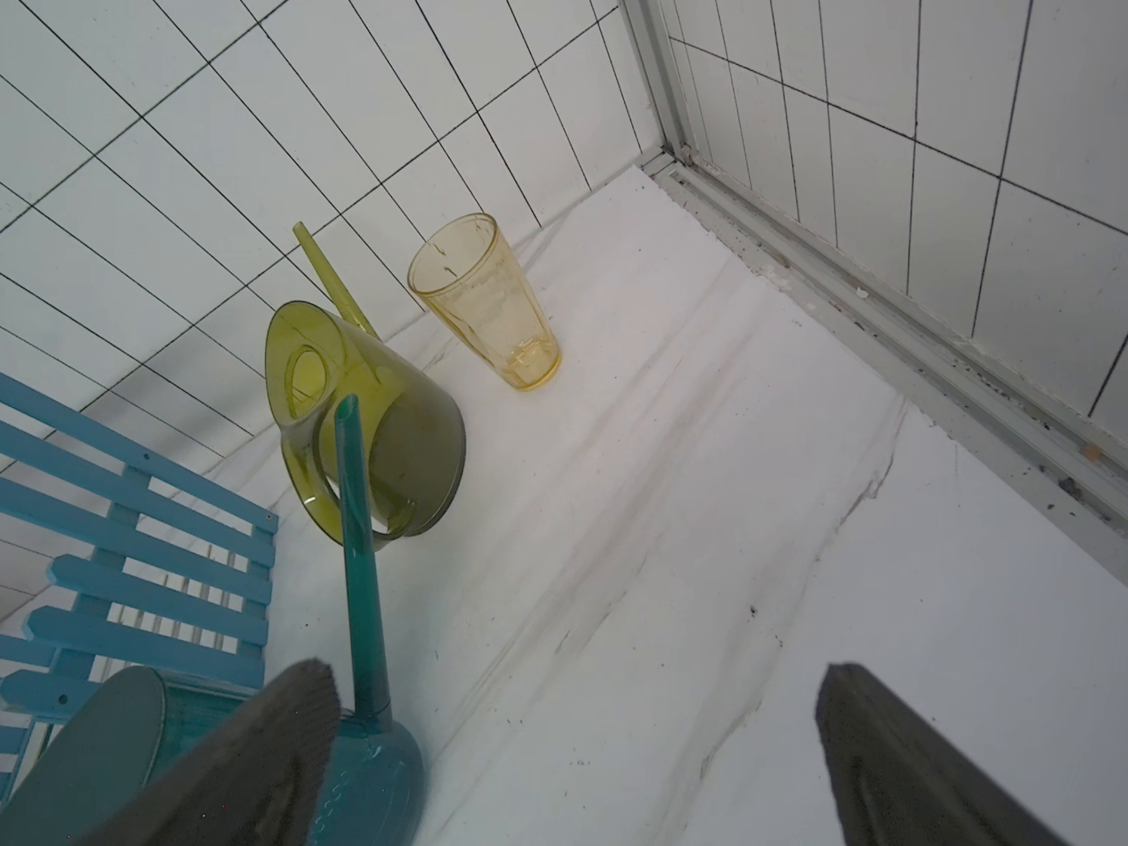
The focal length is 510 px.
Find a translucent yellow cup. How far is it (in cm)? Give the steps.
Pixel: (469, 281)
Edge pixels: (452, 329), (529, 283)
Size in the image = sqrt((529 - 452)^2 + (329 - 283)^2) = 90 px
True size ≈ 7.0 cm
Depth = focal length * true size / size in the image = 510 * 7.0 / 90 = 39.7 cm
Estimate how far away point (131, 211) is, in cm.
49.9
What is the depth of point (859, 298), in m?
0.413
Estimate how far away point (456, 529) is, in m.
0.428
